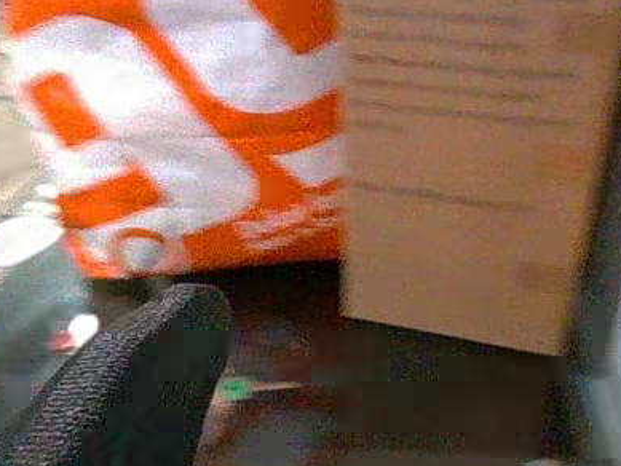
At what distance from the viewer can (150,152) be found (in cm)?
51.2

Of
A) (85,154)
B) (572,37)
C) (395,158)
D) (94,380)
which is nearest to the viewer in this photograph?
(94,380)

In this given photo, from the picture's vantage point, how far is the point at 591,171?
38.5cm

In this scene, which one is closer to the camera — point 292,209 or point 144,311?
point 144,311

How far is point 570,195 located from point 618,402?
157mm

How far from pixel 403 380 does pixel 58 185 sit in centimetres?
32.3

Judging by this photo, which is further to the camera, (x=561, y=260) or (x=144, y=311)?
(x=561, y=260)

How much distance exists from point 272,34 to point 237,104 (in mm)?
58

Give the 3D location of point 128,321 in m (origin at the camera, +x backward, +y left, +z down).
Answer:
(-0.084, 0.023, 0.011)

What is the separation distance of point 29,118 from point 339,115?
24.8 cm

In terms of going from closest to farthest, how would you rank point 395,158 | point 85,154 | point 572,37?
point 572,37
point 395,158
point 85,154

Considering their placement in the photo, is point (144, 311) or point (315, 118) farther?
point (315, 118)

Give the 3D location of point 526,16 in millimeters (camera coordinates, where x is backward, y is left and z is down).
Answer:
(-352, -120, -121)

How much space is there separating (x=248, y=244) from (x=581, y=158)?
277 millimetres

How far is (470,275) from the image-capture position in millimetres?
453

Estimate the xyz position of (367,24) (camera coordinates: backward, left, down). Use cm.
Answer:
(-39.1, -3.5, -12.5)

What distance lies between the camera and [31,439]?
64 millimetres

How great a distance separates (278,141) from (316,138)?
0.095 ft

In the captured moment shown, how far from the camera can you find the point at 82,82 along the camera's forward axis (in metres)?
0.501

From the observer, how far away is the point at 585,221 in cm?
40.1

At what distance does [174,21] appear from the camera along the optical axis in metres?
0.462

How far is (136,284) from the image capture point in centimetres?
58.5

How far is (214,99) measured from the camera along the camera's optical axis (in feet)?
1.586
